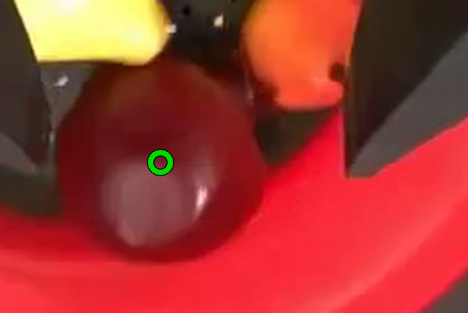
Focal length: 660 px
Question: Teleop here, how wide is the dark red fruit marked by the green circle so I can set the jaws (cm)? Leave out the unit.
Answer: 4.6

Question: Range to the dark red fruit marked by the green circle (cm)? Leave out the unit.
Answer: 14.0

